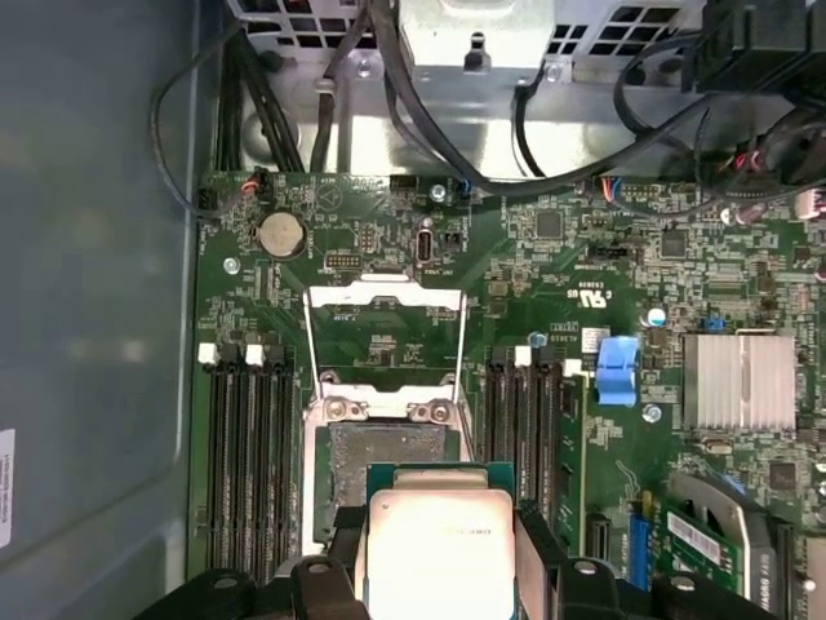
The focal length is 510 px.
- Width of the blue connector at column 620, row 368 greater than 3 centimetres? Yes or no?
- no
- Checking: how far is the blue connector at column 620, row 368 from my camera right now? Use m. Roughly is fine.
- About 0.23 metres from the camera.
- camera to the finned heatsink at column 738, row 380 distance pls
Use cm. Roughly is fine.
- Approximately 22 centimetres.
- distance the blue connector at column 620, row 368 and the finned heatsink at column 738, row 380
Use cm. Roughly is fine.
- That's roughly 5 centimetres.
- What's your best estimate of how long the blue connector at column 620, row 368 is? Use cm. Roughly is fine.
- 3 centimetres end to end.
